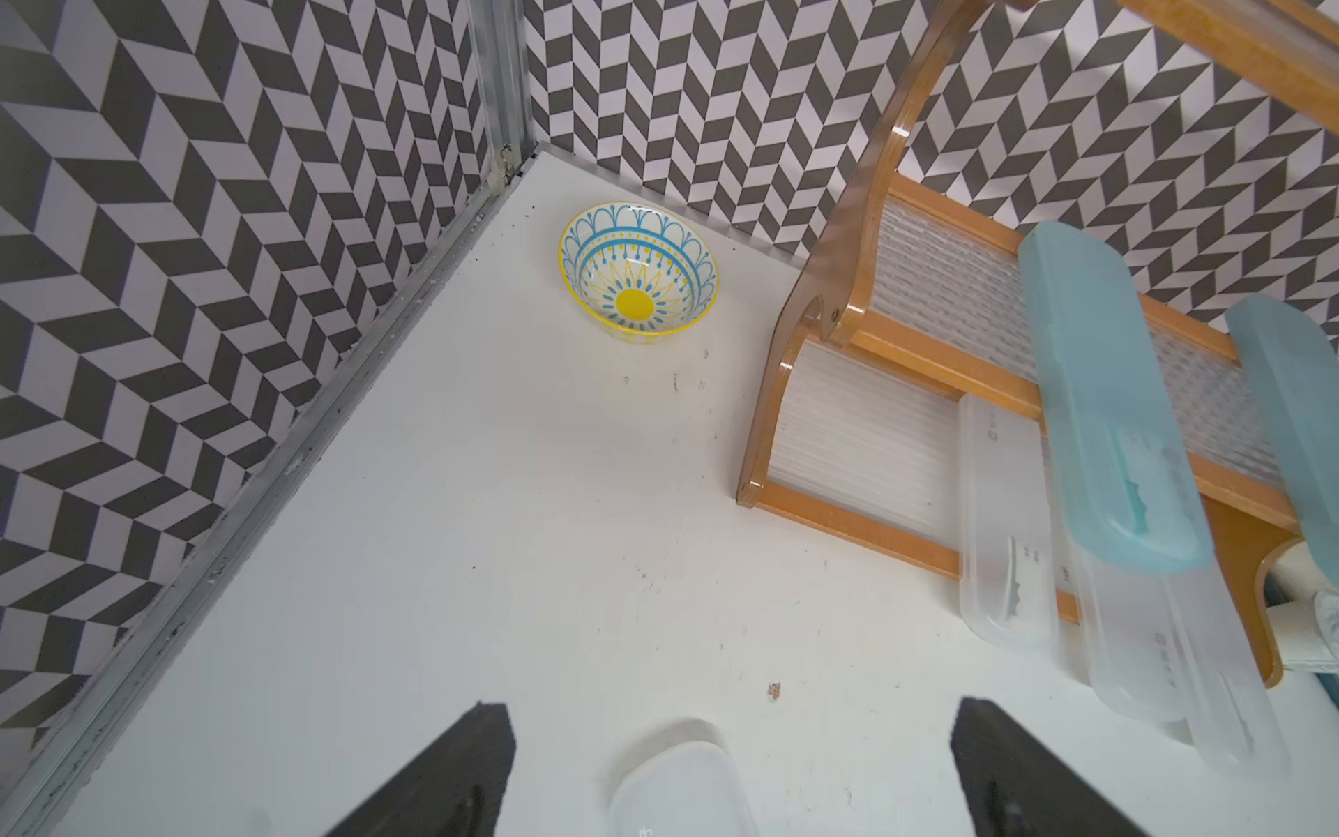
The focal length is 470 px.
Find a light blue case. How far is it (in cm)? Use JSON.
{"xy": [1127, 492], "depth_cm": 22.9}
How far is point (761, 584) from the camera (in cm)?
35.0
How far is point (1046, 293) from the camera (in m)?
0.287
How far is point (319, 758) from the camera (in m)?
0.251
